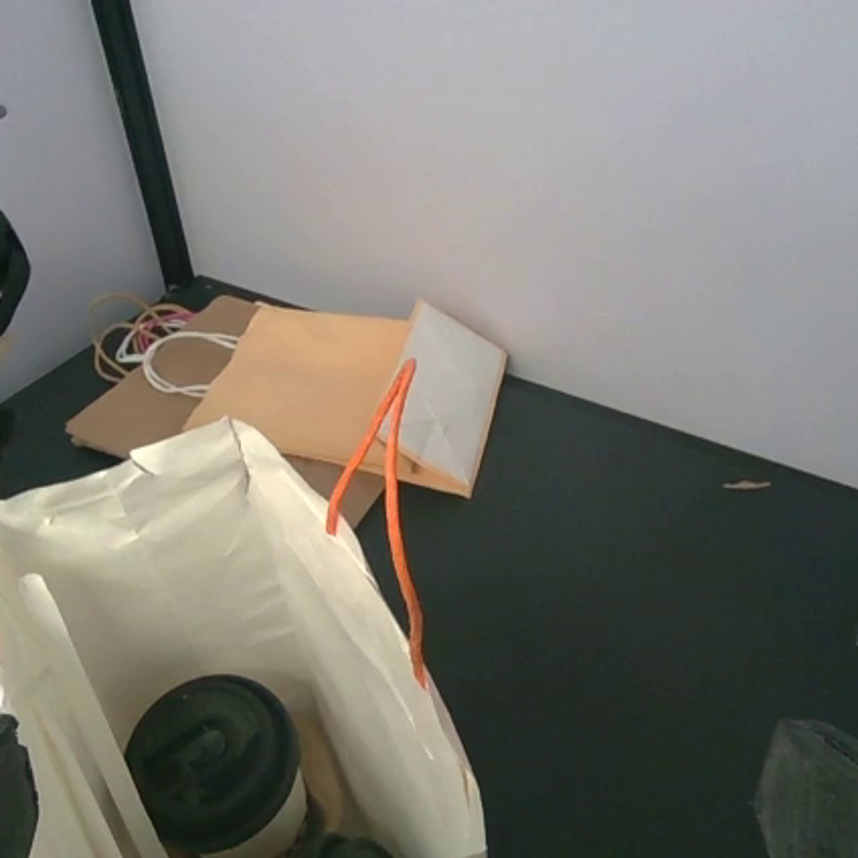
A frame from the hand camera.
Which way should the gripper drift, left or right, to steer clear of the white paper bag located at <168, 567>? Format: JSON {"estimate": "right"}
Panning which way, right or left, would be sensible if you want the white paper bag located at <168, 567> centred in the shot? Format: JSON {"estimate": "left"}
